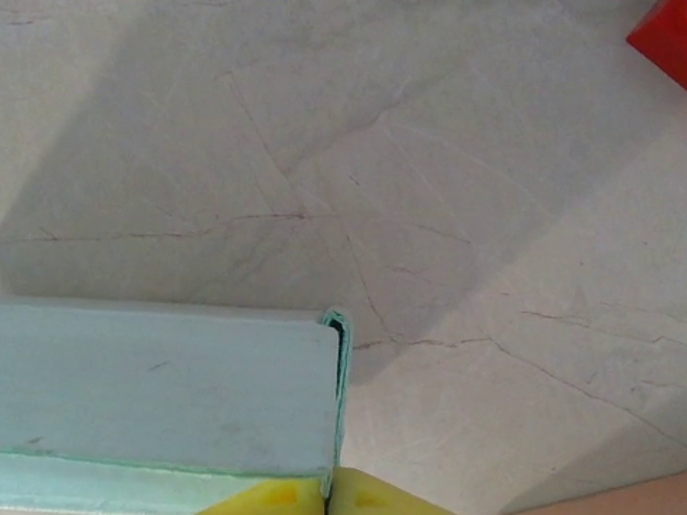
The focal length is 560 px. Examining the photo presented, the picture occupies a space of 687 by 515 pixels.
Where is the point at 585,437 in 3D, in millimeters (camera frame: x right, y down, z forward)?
(91, 68, 210)

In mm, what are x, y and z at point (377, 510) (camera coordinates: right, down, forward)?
(5, 34, 74)

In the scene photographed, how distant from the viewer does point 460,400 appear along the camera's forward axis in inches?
8.29

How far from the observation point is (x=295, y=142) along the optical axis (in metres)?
0.21

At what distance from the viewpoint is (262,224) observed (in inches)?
8.20

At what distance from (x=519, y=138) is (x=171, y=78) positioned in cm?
12.8

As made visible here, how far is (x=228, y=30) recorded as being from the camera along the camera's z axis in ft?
0.67

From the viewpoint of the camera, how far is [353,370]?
211 mm

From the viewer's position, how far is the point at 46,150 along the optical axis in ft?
0.68

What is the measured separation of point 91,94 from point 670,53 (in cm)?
20.0

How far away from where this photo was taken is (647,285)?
0.674 ft

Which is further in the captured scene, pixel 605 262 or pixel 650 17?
pixel 605 262

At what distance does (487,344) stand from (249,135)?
0.383 ft

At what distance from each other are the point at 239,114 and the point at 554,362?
147 millimetres

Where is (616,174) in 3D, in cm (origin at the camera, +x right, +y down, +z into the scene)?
(9.6, -2.9, 20.3)

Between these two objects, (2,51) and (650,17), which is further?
(2,51)

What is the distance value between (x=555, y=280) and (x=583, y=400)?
0.05m

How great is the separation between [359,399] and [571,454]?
83mm

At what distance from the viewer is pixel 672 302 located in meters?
0.21

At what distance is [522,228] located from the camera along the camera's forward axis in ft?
0.67
